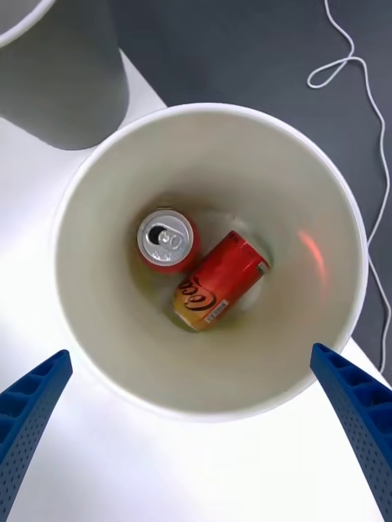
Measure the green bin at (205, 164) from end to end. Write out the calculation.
Real size ~ 20.3 cm
Edges: (54, 264), (365, 256)
Size in the image = sqrt((365 - 54)**2 + (264 - 256)**2) = 311 px
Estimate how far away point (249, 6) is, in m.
1.159
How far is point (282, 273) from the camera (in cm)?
32.9
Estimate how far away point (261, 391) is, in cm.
21.8
